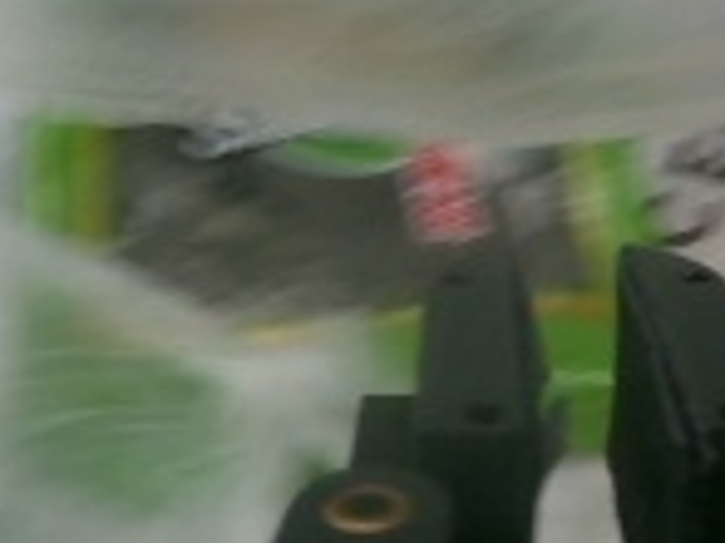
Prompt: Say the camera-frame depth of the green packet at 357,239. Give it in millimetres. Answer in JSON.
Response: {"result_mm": 193}

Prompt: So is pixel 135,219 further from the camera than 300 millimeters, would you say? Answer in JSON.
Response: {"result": false}

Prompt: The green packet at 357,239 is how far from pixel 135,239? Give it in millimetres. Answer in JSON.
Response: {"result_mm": 38}

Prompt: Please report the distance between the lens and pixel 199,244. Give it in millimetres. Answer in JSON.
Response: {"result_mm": 186}

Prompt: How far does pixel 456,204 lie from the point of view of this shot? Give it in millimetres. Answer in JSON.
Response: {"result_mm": 200}

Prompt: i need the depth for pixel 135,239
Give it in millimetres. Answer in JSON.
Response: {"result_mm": 184}

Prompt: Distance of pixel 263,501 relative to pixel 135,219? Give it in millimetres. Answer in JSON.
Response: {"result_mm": 52}

